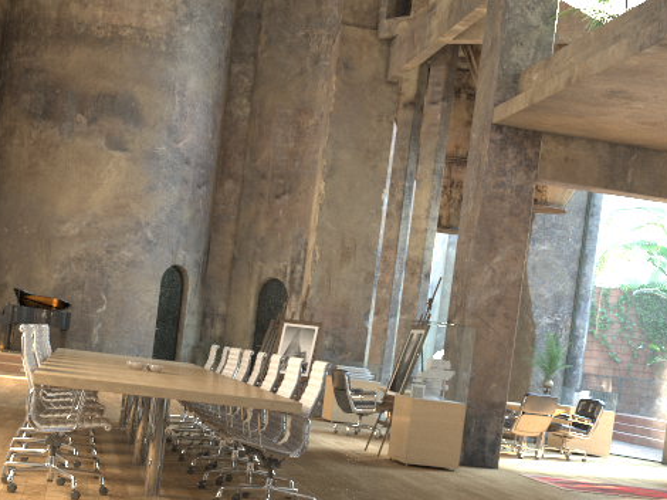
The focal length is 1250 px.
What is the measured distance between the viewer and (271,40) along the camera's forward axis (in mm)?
29001

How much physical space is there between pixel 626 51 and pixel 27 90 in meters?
18.8

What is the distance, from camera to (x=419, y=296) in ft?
66.6

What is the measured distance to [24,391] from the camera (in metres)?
18.0

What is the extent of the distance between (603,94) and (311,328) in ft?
26.1

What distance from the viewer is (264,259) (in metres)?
28.2

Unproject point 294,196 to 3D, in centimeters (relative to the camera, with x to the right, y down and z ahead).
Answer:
(-87, -115, 2798)

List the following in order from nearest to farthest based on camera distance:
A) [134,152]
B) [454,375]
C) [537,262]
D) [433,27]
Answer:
[433,27]
[537,262]
[134,152]
[454,375]

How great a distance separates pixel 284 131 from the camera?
28.3 metres

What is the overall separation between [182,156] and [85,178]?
7.24ft

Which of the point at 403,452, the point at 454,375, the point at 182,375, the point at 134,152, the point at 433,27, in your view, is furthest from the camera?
the point at 454,375

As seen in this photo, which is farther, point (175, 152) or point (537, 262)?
point (175, 152)

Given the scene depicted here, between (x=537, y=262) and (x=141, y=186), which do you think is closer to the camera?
(x=537, y=262)

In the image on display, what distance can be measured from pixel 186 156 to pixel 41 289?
14.0 ft

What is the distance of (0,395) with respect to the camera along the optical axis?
1638 centimetres

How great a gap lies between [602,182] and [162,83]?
1463 cm

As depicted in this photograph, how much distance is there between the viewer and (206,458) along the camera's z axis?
979cm

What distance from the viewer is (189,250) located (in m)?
27.9

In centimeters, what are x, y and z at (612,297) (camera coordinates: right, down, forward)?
(828, 144, 3744)

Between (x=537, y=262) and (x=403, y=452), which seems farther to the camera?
(x=537, y=262)

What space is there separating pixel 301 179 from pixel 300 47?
2925 mm

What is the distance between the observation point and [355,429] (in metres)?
17.4

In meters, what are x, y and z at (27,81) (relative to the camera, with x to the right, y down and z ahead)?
(-6.56, -3.56, 27.29)
